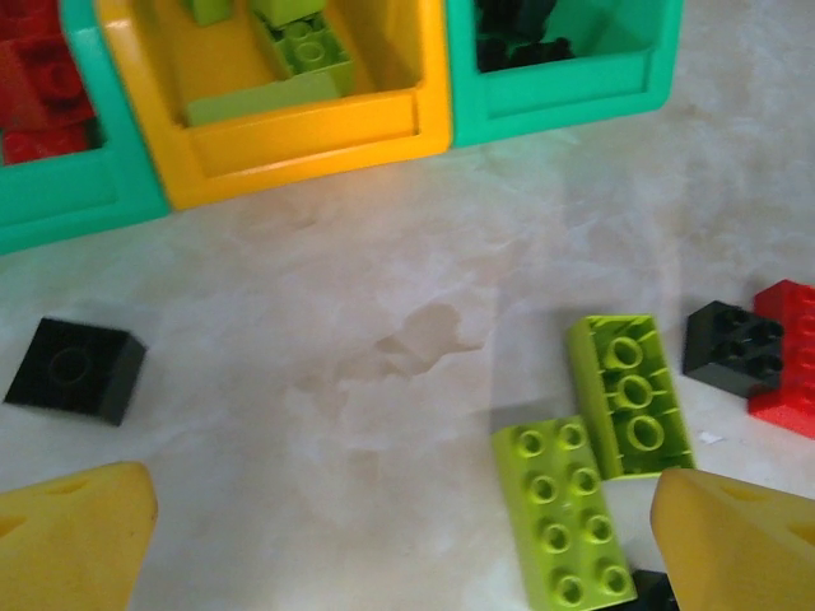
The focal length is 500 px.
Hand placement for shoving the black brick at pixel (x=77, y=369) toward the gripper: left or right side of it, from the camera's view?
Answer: Left
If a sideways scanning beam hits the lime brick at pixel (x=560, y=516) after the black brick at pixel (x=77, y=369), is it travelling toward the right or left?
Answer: Right
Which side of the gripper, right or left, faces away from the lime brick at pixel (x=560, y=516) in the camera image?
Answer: Left
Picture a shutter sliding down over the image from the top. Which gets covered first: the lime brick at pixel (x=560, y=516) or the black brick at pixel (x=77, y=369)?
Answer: The black brick
